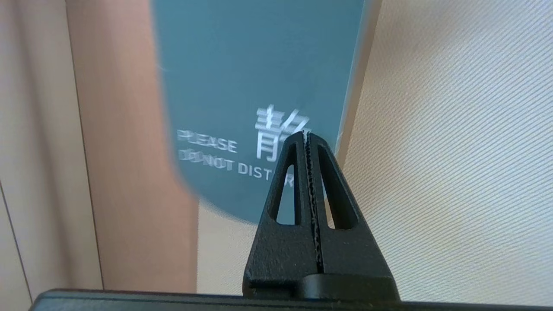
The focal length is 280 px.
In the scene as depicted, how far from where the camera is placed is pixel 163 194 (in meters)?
0.357

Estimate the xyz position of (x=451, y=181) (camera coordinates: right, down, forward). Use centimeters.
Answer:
(7.1, 1.0, 11.2)

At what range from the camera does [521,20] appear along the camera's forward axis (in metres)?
0.090

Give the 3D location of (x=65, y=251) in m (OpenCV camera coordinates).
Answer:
(-0.354, 0.158, 0.462)

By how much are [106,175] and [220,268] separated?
328 mm

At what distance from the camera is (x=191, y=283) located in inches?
14.51

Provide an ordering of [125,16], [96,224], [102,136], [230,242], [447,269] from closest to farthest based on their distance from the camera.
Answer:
[447,269], [230,242], [125,16], [102,136], [96,224]

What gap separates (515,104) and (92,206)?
0.595 m

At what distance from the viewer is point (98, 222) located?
0.506 m

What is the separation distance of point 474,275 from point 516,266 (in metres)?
0.015

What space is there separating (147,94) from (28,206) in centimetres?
25.9

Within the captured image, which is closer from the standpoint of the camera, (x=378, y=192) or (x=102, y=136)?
(x=378, y=192)

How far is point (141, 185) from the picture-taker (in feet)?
1.266

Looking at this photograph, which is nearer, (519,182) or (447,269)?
(519,182)

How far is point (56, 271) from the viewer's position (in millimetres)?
453

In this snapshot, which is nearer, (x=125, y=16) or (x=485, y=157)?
(x=485, y=157)

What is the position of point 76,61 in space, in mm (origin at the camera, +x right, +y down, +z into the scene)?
(-296, -140, 408)

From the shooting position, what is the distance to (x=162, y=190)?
0.356 m

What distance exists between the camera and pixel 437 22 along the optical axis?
0.102 meters

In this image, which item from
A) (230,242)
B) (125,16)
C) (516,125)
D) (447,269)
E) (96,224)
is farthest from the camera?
(96,224)

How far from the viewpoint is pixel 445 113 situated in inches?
4.24

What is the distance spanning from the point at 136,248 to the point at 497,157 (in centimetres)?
47.7

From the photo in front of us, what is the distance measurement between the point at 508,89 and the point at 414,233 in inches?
2.68
